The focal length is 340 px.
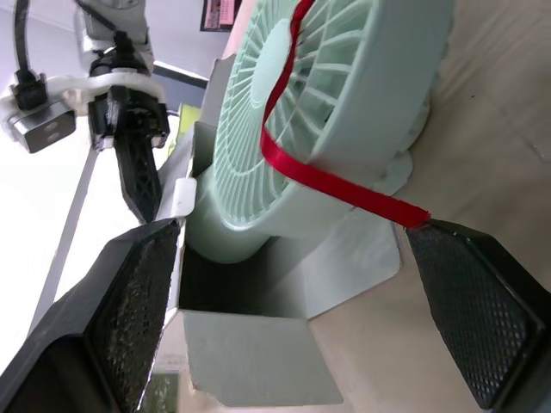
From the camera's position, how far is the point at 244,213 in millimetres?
134

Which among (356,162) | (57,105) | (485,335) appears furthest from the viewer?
(57,105)

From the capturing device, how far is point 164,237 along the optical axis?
0.281ft

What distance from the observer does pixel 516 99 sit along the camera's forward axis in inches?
4.47

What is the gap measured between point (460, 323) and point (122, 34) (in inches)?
12.14

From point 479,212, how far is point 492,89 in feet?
0.153

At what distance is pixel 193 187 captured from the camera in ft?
0.728

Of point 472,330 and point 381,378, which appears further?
point 381,378

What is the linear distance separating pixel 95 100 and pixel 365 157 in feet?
0.768

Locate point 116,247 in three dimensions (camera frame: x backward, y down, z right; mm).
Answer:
(-71, 9, -34)

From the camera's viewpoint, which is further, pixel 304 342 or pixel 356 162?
pixel 304 342

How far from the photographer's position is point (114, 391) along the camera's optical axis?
6.1 cm

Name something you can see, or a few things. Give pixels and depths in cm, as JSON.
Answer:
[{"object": "red ribbon", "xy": [336, 182], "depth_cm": 8.6}]

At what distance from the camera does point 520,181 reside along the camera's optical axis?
10.6 centimetres

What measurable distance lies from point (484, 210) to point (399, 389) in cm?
7.5

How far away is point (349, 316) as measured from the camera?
16.7cm

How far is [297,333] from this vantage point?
0.649 ft

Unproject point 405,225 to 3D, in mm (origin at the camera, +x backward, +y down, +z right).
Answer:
(-87, 5, 33)
